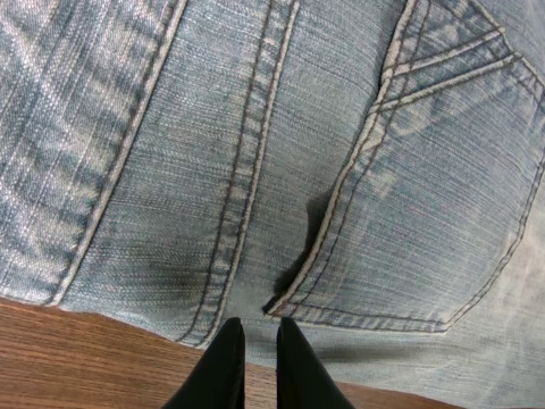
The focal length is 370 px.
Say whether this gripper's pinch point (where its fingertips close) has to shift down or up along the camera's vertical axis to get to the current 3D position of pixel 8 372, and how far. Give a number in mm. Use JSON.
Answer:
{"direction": "down", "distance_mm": 26}

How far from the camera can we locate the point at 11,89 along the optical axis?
8.2 centimetres

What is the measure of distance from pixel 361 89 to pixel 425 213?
6.3cm

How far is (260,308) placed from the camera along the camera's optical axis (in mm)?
134

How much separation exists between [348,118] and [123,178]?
0.239ft

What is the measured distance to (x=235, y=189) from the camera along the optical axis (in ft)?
0.369

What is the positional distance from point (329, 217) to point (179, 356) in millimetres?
87

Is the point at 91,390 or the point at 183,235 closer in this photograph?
the point at 183,235

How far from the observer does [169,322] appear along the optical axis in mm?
116

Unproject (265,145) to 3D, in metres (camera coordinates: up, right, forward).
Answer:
(0.018, -0.002, 0.113)

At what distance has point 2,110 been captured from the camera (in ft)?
0.269

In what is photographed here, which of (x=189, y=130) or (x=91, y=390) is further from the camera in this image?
(x=91, y=390)

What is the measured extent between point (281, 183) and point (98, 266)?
0.059 m

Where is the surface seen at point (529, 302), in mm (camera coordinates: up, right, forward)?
(-59, 155, 223)

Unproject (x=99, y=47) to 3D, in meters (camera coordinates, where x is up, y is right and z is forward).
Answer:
(0.039, -0.043, 0.089)

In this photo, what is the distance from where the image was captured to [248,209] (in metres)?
0.116

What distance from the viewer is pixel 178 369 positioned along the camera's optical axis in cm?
15.6

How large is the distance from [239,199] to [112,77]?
0.048 meters

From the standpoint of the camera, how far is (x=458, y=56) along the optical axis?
0.138 meters

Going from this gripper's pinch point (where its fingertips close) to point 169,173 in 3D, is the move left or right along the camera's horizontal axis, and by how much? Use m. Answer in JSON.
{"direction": "left", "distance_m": 0.026}

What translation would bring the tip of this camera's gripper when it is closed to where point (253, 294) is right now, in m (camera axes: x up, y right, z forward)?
(0.002, -0.004, 0.034)

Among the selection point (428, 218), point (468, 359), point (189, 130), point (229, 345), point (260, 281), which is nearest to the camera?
point (229, 345)

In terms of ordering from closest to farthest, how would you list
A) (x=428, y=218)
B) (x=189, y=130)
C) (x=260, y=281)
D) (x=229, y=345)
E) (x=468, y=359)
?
(x=229, y=345), (x=189, y=130), (x=260, y=281), (x=428, y=218), (x=468, y=359)

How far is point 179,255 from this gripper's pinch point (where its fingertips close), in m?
0.034

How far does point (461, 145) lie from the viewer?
0.498 feet

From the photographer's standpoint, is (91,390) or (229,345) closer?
(229,345)

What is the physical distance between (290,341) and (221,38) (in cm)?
8.0
